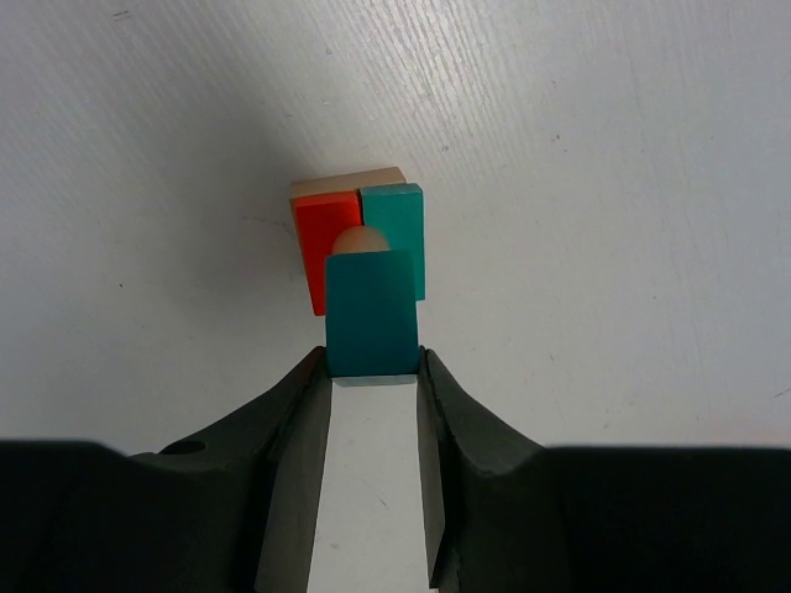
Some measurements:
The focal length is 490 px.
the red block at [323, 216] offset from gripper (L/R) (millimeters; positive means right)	-23
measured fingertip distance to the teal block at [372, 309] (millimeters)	21
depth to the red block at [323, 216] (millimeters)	192
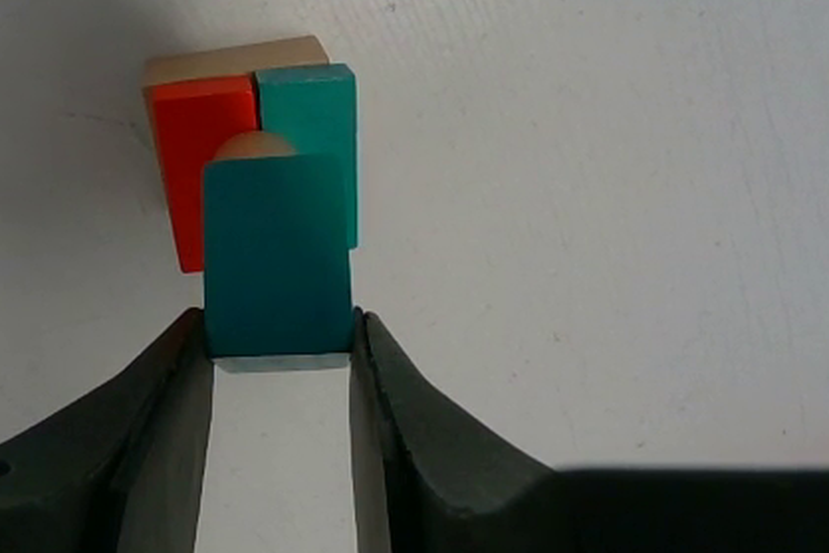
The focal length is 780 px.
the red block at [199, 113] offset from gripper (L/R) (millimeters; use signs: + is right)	-23
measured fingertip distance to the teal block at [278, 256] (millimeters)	20
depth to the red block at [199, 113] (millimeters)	193
